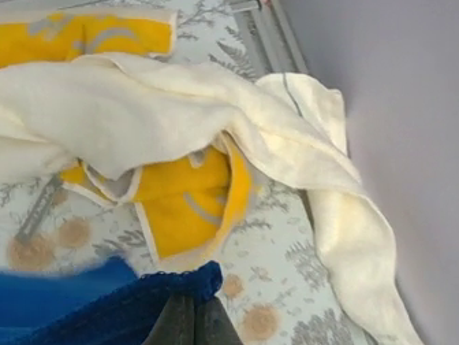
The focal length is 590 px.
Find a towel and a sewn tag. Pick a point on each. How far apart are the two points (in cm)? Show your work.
Towel: at (123, 111), depth ≈ 48.1 cm
Sewn tag: at (43, 203), depth ≈ 51.5 cm
Gap in the image plane ≈ 10.4 cm
Depth gap = 51.5 − 48.1 = 3.4 cm
Total distance = √(gap in the image plane² + depth gap²) = √(10.4² + 3.4²) = 10.9 cm
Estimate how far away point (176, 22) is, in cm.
58.7
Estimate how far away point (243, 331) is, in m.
0.499
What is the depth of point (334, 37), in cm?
53.8
